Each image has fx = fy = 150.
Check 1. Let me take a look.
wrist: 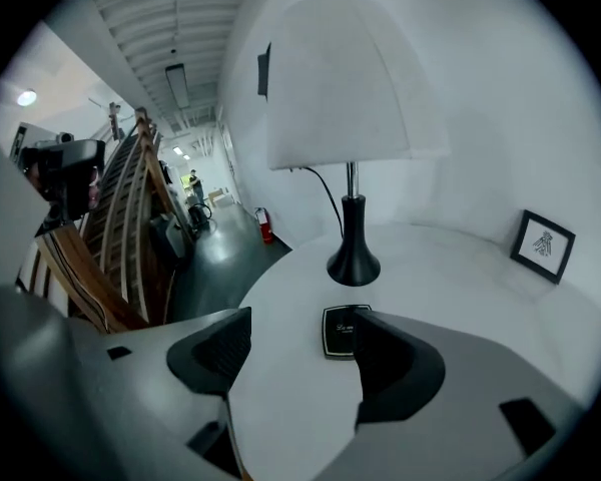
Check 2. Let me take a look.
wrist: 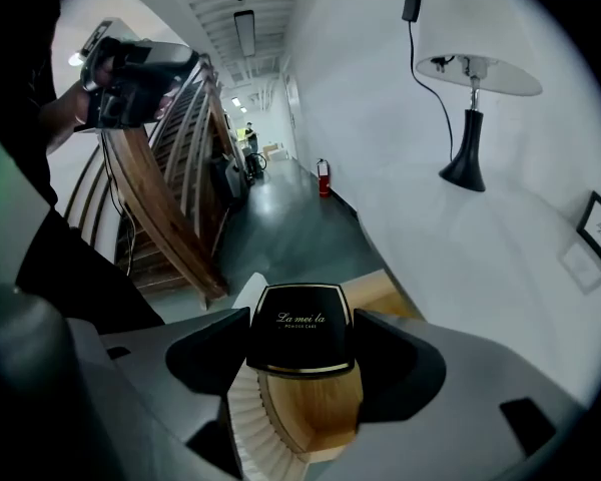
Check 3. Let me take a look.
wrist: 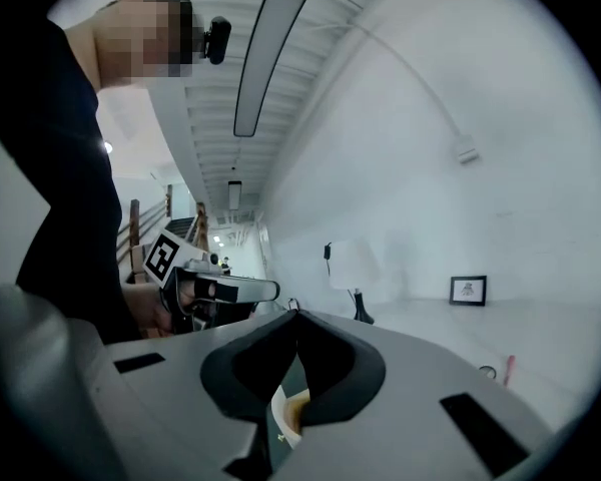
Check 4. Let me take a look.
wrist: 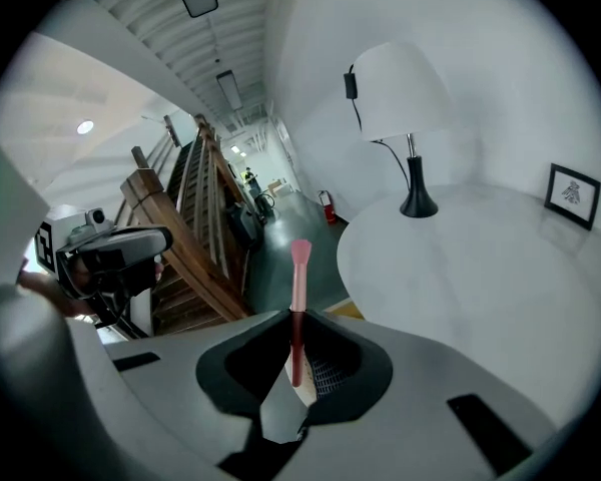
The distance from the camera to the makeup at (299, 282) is 11 cm.
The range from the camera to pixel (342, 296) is 108 cm.
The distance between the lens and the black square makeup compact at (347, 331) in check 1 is 18 cm.
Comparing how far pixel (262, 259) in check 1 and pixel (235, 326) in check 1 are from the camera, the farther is pixel (262, 259) in check 1.
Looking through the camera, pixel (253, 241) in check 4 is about 210 cm away.
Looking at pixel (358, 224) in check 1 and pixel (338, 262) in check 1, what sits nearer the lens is pixel (358, 224) in check 1.
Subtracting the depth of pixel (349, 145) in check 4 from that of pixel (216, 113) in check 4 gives 135 cm.
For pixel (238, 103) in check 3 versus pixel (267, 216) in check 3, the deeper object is pixel (267, 216) in check 3.
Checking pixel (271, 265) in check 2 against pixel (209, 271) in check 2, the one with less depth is pixel (209, 271) in check 2.
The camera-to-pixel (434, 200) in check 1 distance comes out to 34 cm.
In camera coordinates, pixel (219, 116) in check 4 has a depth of 245 cm.
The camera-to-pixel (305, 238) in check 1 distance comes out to 120 cm.
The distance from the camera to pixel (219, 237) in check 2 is 140 cm.
